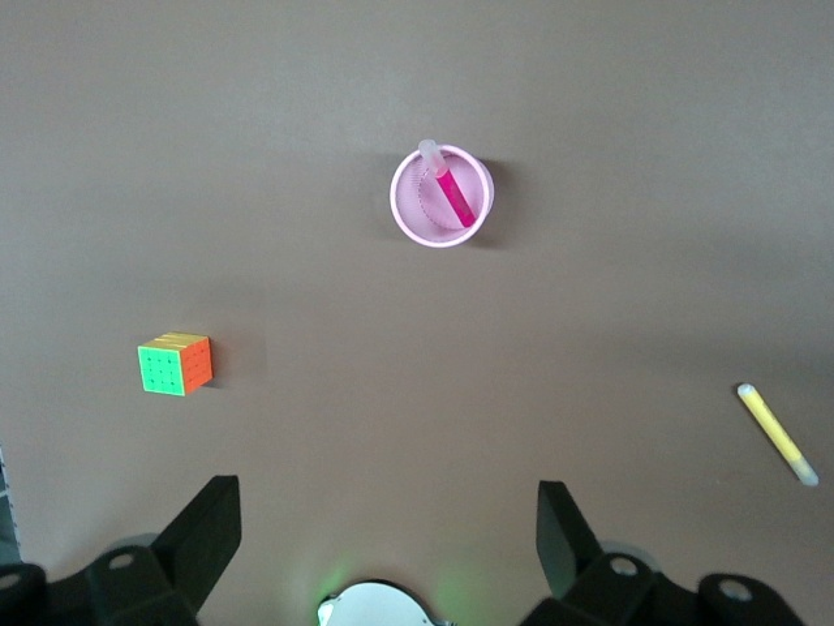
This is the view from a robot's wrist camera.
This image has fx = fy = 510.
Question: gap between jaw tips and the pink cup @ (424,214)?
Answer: About 0.414 m from the pink cup @ (424,214).

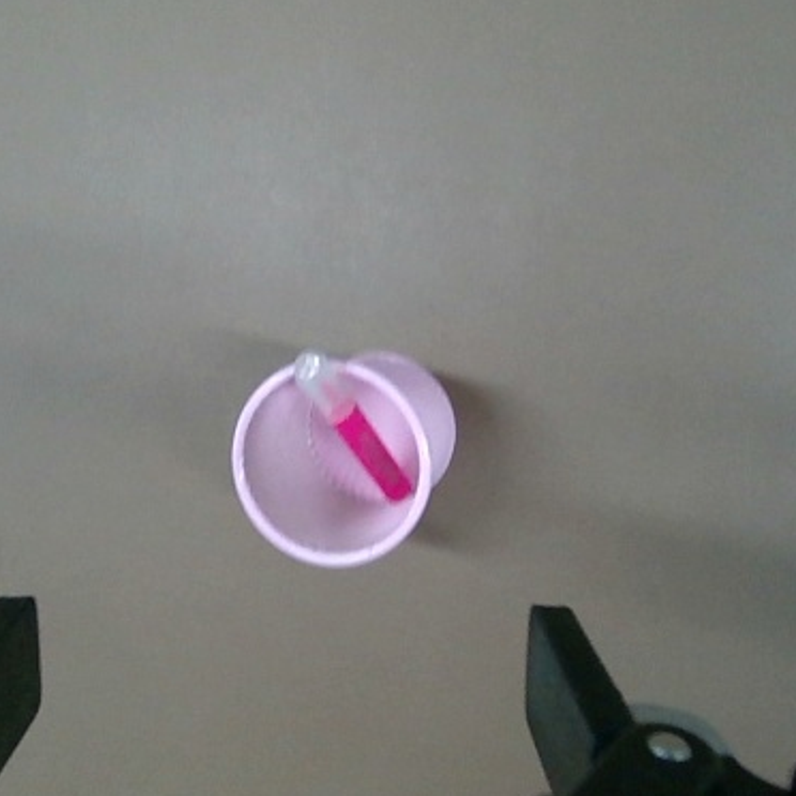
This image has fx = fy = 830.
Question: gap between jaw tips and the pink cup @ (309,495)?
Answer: About 0.260 m from the pink cup @ (309,495).

